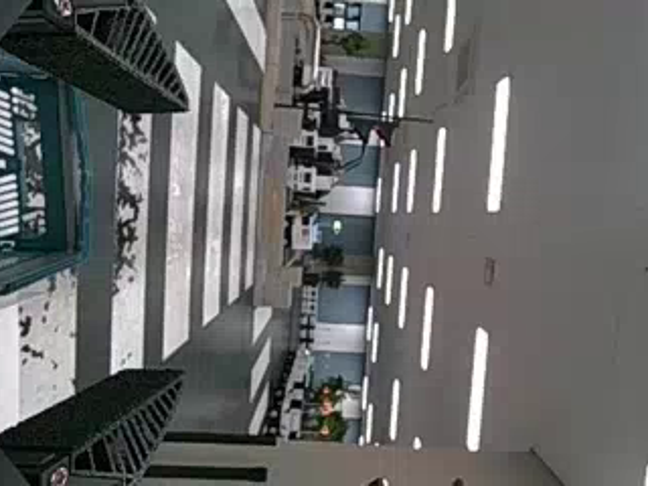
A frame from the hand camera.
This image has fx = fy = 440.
<question>I want to know how far point (450, 140) is from the camera.
A) 20 ft
B) 43 ft</question>
<answer>A) 20 ft</answer>
<question>How far is it from point (183, 426) over to point (519, 110)?
A) 13 ft
B) 24 ft
C) 7 ft</question>
<answer>A) 13 ft</answer>
<question>5 ft — is point (519, 110) closer than that to the camera?
A) No
B) Yes</question>
<answer>A) No</answer>
